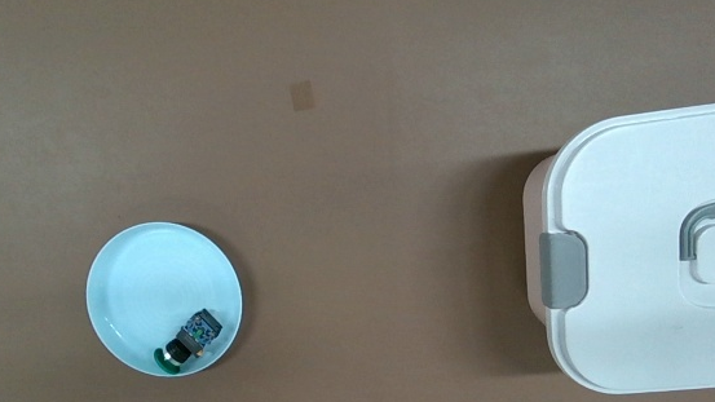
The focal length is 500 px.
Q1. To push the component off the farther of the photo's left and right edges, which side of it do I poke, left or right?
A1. left

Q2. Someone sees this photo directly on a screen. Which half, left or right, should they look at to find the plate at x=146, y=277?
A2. left

